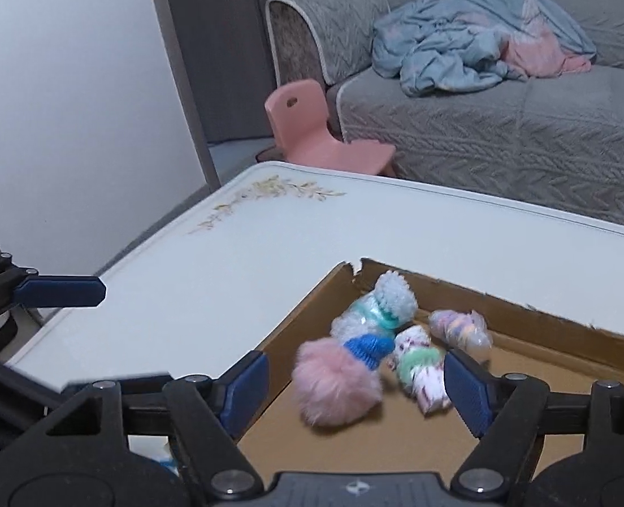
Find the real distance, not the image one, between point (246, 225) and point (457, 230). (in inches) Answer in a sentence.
The real-world distance between point (246, 225) and point (457, 230) is approximately 11.0 in.
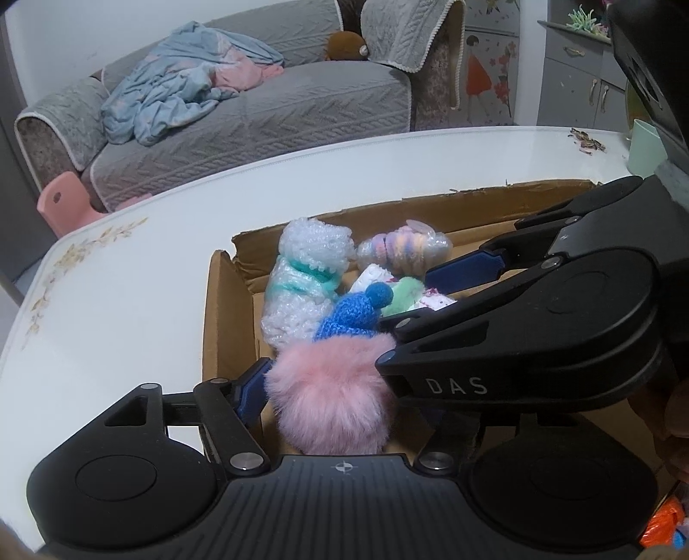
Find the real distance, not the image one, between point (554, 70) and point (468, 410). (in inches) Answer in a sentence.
The real-world distance between point (554, 70) and point (468, 410) is approximately 63.3 in.
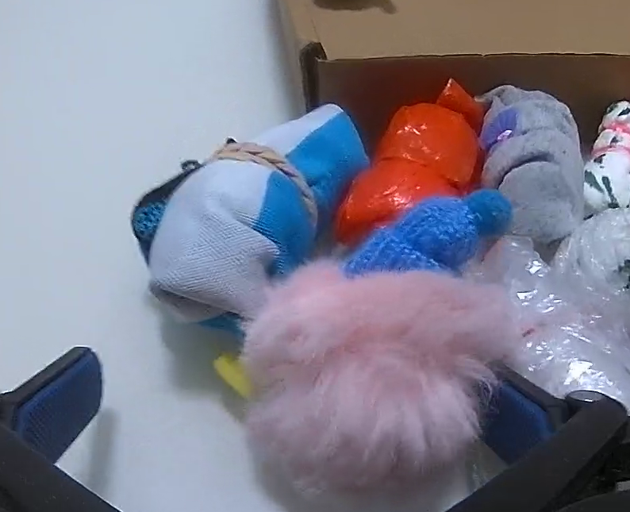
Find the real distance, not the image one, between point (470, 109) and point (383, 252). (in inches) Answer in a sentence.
The real-world distance between point (470, 109) and point (383, 252) is approximately 3.5 in.
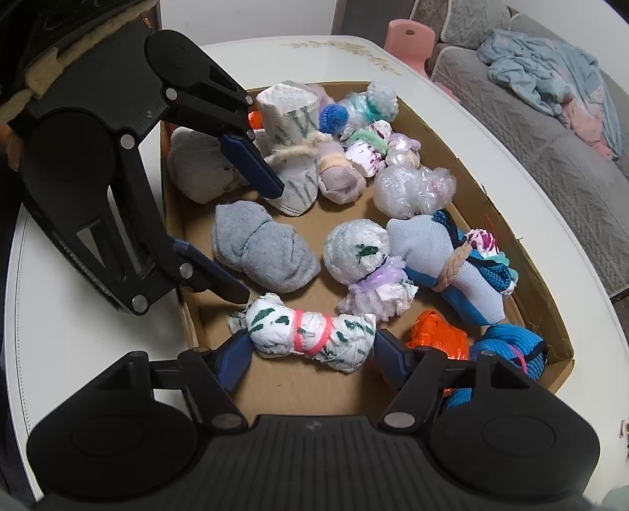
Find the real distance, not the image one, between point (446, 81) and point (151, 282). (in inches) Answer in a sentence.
The real-world distance between point (446, 81) and point (151, 282) is approximately 51.0 in.
